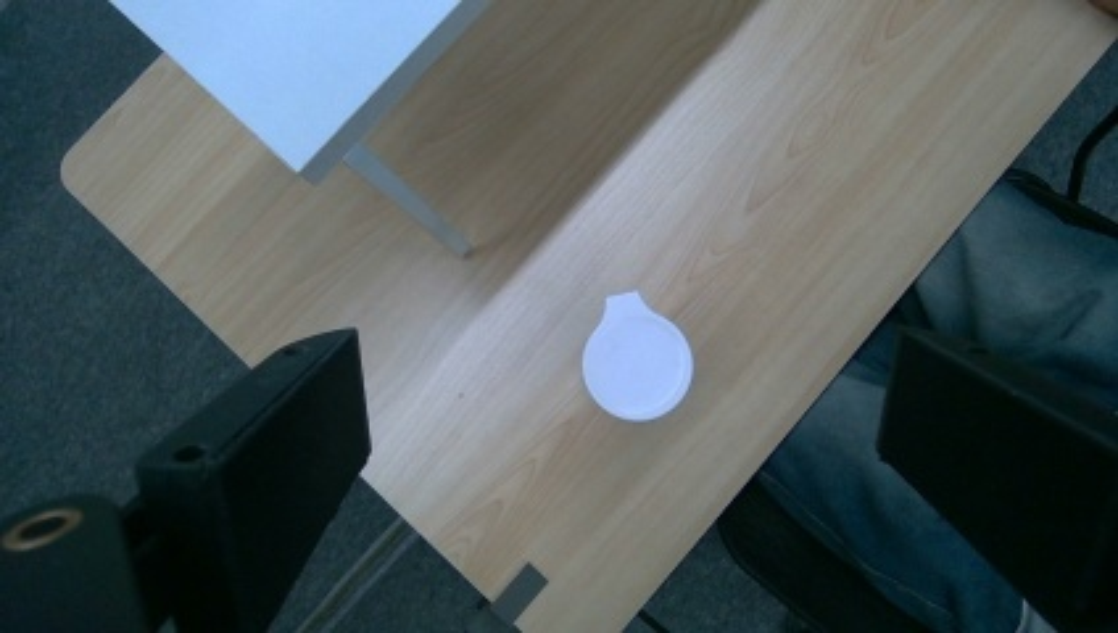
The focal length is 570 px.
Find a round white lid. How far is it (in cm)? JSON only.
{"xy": [636, 360], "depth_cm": 32.8}
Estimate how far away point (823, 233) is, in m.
0.452
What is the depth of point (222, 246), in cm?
47.2
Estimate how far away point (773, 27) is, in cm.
47.0
